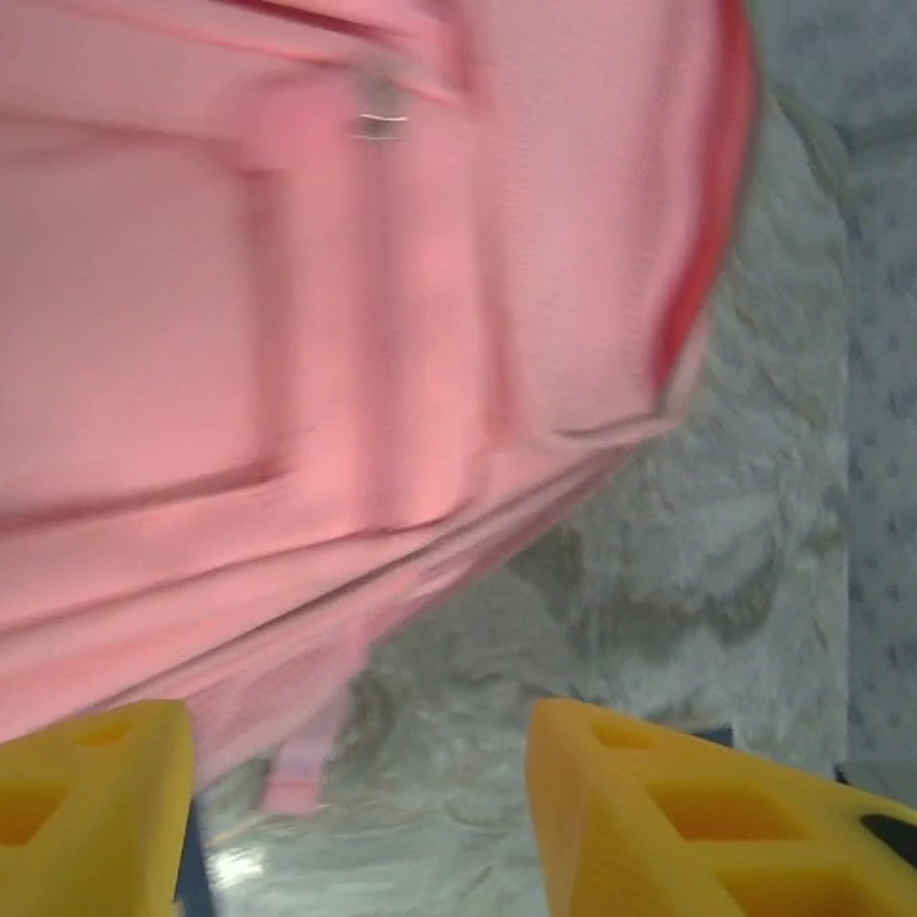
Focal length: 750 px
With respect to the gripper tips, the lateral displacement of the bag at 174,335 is 0.035 m left.
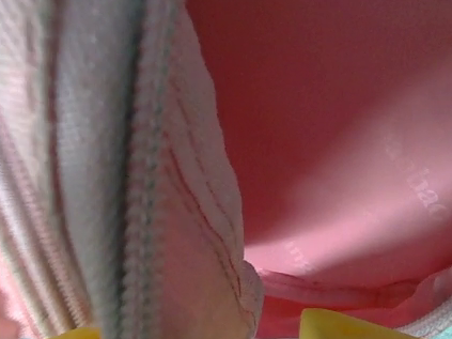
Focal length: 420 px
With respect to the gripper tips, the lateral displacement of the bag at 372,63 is 0.050 m right.
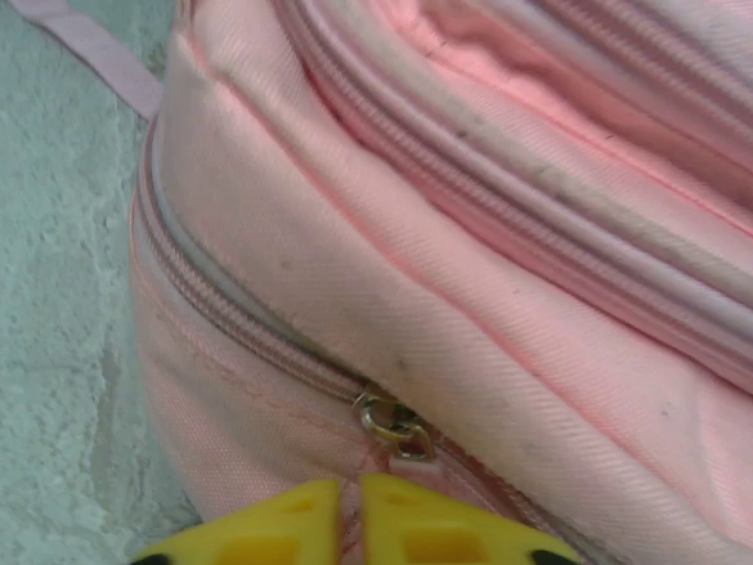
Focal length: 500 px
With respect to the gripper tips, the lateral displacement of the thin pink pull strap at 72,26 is 0.129 m left.
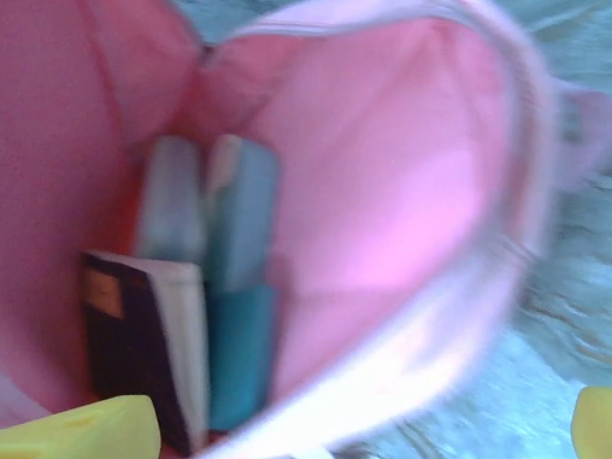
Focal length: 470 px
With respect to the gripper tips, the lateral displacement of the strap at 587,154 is 0.137 m right.
